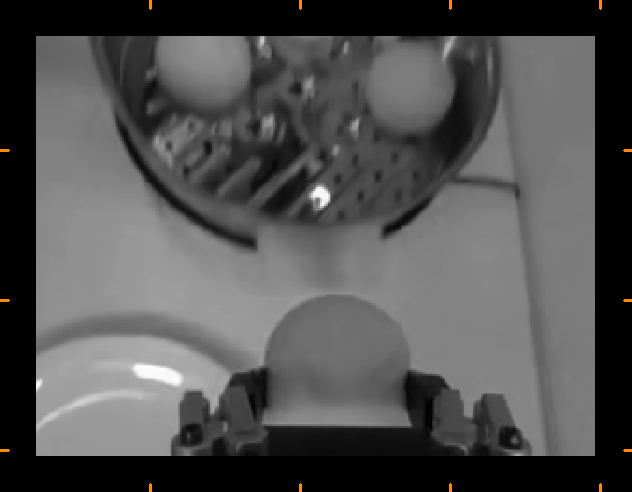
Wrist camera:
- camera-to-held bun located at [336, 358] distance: 8.0 inches
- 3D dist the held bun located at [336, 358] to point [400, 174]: 9.5 inches
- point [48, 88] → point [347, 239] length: 16.5 inches
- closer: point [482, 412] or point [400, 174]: point [482, 412]
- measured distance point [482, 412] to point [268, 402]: 3.7 inches
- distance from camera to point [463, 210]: 22.8 inches
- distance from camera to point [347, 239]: 12.8 inches
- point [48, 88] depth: 21.2 inches
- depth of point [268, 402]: 8.5 inches
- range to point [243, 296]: 19.7 inches
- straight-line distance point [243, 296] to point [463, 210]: 11.1 inches
